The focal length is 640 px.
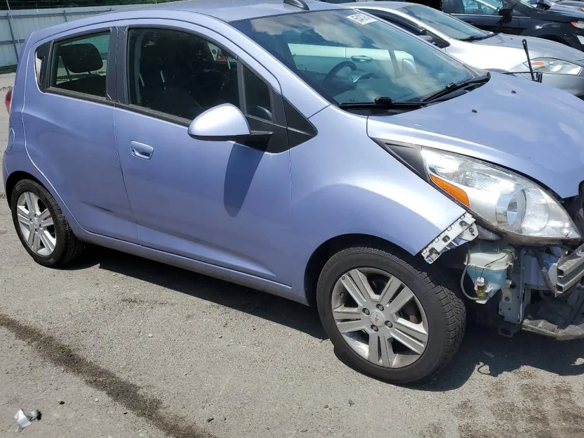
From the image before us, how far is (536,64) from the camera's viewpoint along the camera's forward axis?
7.60 metres

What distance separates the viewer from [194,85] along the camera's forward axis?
3642mm

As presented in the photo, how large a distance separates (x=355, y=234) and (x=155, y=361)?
1389 millimetres

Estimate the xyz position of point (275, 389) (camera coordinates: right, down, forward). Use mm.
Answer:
(-85, 854, 3237)

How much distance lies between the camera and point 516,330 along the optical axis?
2945mm

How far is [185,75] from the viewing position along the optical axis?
3675mm

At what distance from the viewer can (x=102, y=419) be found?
3104mm

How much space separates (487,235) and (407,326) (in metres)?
0.59

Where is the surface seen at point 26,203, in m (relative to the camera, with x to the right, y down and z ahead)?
(-1.98, -0.12, 4.75)

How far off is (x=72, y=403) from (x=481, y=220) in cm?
218

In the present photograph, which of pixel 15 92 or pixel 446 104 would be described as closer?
pixel 446 104

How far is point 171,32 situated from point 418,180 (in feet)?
5.88

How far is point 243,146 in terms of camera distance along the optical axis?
3.32 m

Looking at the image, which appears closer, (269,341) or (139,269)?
(269,341)

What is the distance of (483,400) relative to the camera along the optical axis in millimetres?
3054

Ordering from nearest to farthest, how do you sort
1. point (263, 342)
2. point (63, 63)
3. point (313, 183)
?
1. point (313, 183)
2. point (263, 342)
3. point (63, 63)

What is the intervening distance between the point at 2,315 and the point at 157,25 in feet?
7.00

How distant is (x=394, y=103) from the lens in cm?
324

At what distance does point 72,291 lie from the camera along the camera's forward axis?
176 inches

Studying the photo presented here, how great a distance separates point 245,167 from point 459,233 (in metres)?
1.17

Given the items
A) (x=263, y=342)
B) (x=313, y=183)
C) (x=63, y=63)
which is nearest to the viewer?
(x=313, y=183)

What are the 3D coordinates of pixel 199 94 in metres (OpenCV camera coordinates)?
(-0.53, -0.71, 3.61)

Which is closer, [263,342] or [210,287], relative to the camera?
[263,342]
